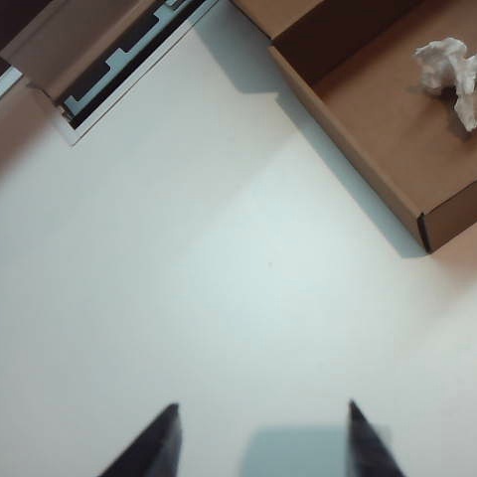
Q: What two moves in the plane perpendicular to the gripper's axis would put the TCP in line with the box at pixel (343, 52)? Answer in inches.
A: right 1.4 in, then up 1.3 in
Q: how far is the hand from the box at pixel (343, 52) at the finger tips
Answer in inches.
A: ~13.5 in
